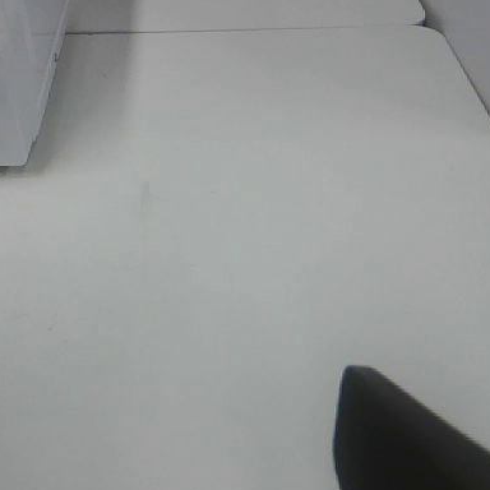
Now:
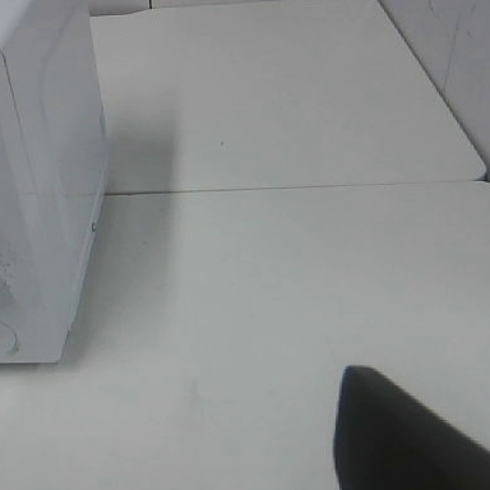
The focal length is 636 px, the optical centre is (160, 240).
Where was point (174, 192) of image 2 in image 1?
[133, 32]
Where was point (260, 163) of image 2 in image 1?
[217, 8]
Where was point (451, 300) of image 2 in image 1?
[376, 121]
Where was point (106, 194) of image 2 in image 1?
[67, 32]
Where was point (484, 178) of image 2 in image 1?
[422, 23]
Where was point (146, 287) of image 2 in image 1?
[105, 112]
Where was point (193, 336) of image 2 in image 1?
[147, 150]
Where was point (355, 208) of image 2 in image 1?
[301, 47]
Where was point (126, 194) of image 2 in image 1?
[88, 33]
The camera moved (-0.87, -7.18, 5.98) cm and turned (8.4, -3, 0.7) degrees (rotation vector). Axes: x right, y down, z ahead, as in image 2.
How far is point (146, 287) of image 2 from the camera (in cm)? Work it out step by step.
Same point in image 1: (105, 112)
Lens distortion: small
Without the rotation = (105, 112) rotated by (-8.4, 3, -0.7) degrees = (138, 208)
Disparity in y = 208 - 287 = -79 px
Pixels from centre = 208 - 240 = -32 px
Depth = (focal length * move down - pixels from centre * move ahead) / disparity = (636 * (-7.18) - (-32) * 5.98) / (-79) = (-4566.48 - (-191.36)) / (-79) = -4375.12 / (-79) = 55.4 cm
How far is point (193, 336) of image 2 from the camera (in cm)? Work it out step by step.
Same point in image 1: (147, 150)
Lens distortion: small
Without the rotation = (147, 150) rotated by (-8.4, 3, -0.7) degrees = (180, 244)
Disparity in y = 244 - 336 = -92 px
Pixels from centre = 244 - 240 = 4 px
Depth = (focal length * move down - pixels from centre * move ahead) / disparity = (636 * (-7.18) - 4 * 5.98) / (-92) = (-4566.48 - 23.92) / (-92) = -4590.4 / (-92) = 49.9 cm
